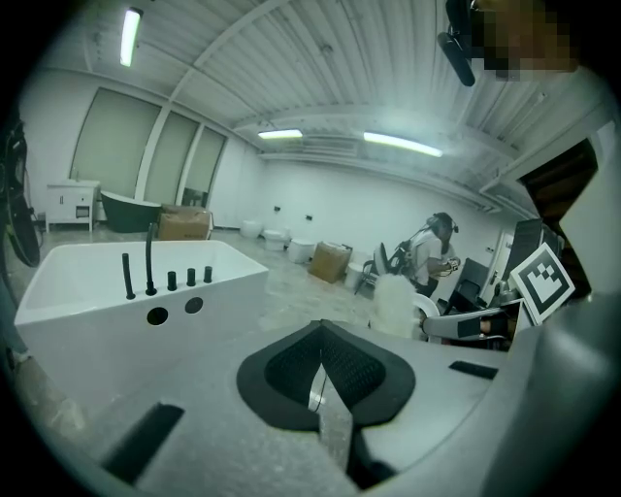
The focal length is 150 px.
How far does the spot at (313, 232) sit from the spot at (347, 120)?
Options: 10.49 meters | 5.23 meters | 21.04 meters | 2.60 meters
2.60 meters
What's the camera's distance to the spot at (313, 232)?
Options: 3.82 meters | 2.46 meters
3.82 meters
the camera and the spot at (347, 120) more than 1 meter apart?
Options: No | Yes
Yes
